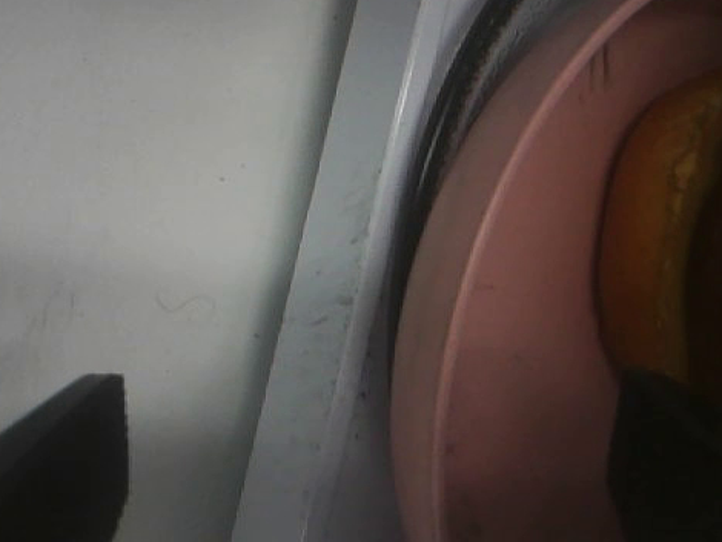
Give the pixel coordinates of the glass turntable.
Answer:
(492, 59)

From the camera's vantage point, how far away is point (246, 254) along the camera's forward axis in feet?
0.625

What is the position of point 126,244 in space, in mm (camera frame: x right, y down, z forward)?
(-53, -6, 174)

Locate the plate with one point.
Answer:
(492, 350)

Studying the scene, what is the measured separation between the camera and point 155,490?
187 millimetres

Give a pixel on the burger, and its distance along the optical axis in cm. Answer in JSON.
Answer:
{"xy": [708, 229], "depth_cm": 20.4}

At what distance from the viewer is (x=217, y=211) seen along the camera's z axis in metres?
0.185

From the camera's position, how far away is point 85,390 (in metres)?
0.109

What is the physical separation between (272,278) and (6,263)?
6.2 centimetres

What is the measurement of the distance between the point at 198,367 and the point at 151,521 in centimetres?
3.7

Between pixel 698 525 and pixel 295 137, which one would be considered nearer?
pixel 698 525

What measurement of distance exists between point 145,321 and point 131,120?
46 mm

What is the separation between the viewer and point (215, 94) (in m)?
0.180

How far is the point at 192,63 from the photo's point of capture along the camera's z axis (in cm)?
17.5

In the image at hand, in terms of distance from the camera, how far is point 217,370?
191 millimetres

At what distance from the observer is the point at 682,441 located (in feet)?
0.324

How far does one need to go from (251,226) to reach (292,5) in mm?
56

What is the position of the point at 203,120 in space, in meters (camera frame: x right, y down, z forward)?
(-0.037, -0.035, 0.179)

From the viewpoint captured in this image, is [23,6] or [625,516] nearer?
[625,516]

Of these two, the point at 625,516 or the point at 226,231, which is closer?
the point at 625,516
